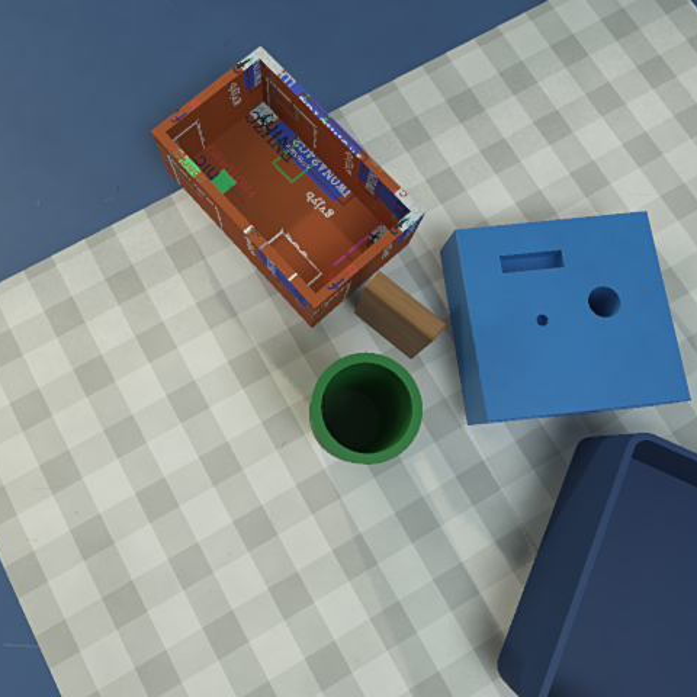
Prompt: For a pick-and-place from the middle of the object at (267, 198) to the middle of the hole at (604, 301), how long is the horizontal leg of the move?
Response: approximately 7 in

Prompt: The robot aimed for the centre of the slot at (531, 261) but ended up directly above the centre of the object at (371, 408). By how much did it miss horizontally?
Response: approximately 5 in

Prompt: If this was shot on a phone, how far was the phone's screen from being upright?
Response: approximately 78 degrees

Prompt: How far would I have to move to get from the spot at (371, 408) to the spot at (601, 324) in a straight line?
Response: approximately 5 in

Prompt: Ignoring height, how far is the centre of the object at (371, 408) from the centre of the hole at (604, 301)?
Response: approximately 6 in

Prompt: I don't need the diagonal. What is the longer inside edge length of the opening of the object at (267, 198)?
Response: approximately 5 in

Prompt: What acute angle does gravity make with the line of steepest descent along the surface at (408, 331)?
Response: approximately 1 degree

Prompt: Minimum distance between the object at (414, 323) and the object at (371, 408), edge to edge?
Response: approximately 1 in

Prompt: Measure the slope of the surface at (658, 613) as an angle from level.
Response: approximately 0 degrees

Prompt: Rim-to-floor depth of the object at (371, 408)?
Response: approximately 3 in

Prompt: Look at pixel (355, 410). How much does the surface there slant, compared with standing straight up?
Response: approximately 90 degrees

